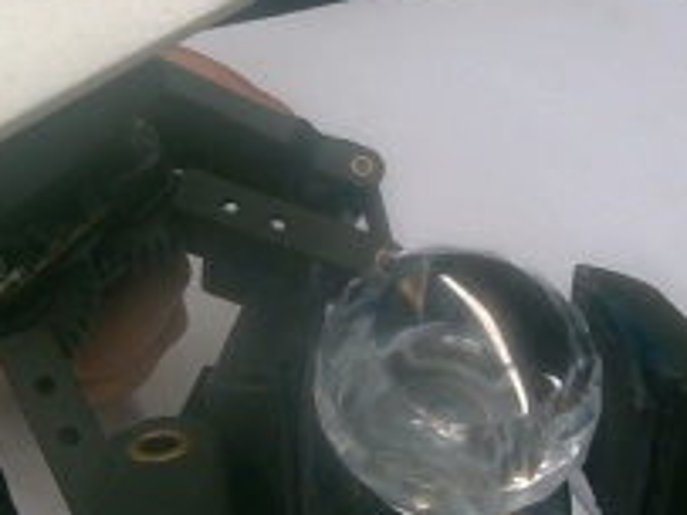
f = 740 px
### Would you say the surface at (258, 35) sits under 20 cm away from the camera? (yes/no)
No

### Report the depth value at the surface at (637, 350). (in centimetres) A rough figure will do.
It's about 8 cm away.

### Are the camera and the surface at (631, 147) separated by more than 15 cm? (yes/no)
Yes

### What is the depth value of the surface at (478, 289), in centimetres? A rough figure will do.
8 cm.

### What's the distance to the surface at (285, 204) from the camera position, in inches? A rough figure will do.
The camera is 6 in from the surface at (285, 204).

